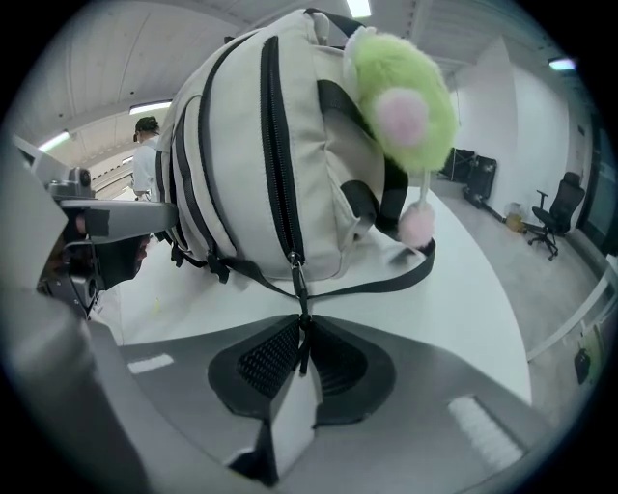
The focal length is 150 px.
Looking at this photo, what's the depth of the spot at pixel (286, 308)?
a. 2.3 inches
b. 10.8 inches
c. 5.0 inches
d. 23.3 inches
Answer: c.
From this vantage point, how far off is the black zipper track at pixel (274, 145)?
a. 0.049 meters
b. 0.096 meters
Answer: b.
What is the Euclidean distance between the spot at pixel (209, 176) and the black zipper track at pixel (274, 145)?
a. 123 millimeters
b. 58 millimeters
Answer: b.
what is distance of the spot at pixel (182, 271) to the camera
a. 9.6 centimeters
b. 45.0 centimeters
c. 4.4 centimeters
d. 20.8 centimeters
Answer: d.
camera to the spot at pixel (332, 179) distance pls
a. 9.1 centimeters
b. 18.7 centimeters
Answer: a.
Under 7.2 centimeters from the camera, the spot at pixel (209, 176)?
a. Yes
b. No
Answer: b.
